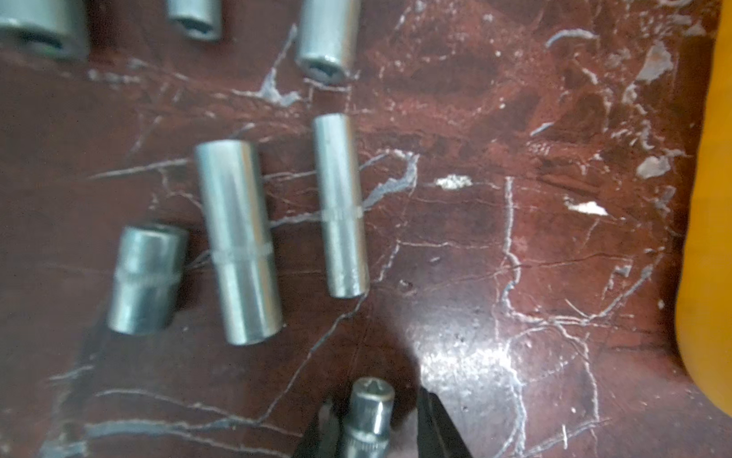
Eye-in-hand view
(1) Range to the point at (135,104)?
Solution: Maybe 8.3 cm.
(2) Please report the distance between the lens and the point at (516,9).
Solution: About 9.1 cm from the camera.
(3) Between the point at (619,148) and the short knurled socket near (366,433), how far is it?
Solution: That's roughly 11.9 cm.
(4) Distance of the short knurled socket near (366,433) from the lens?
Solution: It's roughly 8.8 cm from the lens.
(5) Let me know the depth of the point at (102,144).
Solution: Estimated at 8.3 cm.
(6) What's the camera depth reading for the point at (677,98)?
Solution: Around 9.9 cm.
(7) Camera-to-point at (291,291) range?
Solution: It's roughly 9.2 cm from the lens.
